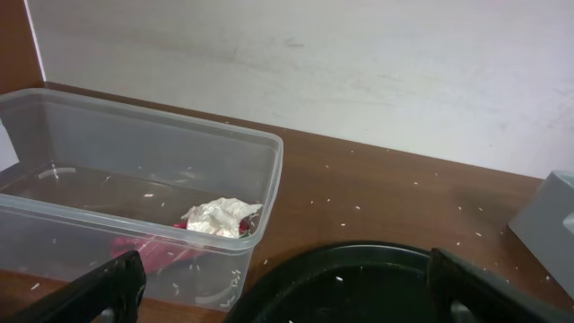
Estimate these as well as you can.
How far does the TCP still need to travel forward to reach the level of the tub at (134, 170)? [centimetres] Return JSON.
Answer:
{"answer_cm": 28}
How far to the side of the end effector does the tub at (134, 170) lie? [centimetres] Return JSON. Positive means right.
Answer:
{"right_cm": -21}
